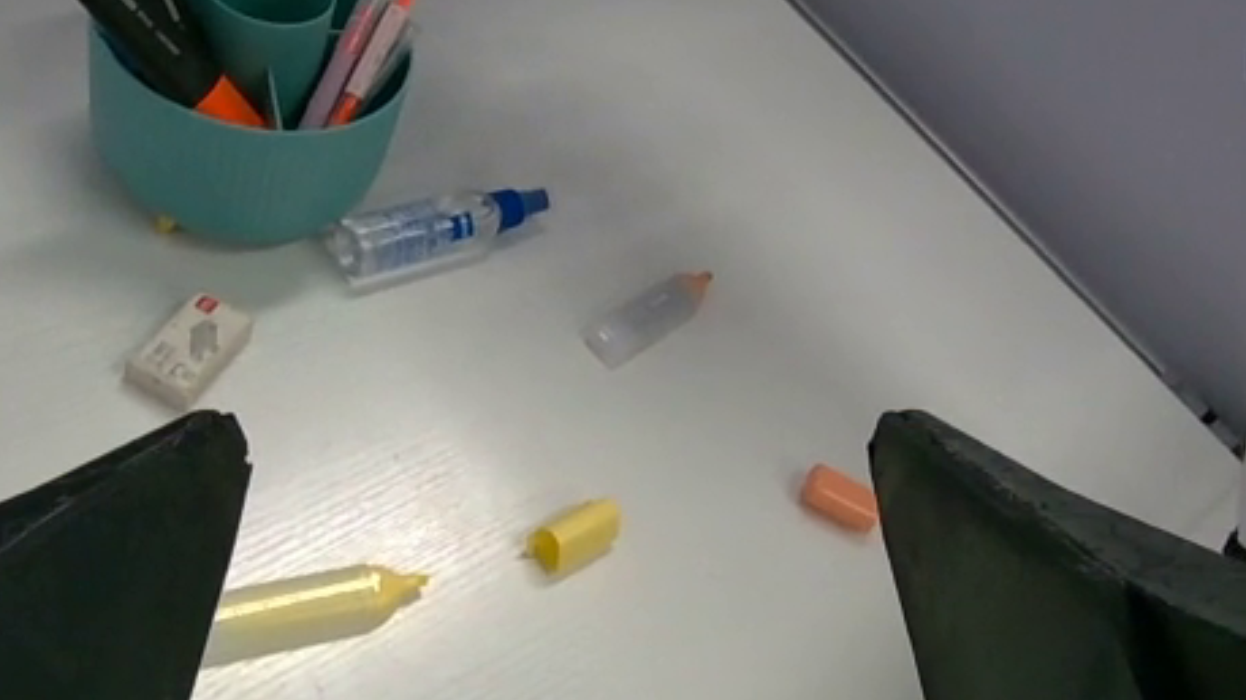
Quick one: the orange cap at (840, 500) or the white eraser, which is farther out from the camera?
the orange cap
Quick one: the blue cap at (519, 204) or the yellow marker at (584, 530), which is farther out from the camera?
the blue cap
Judging by the image, how wide do you think the white eraser is? Round it.
3 cm
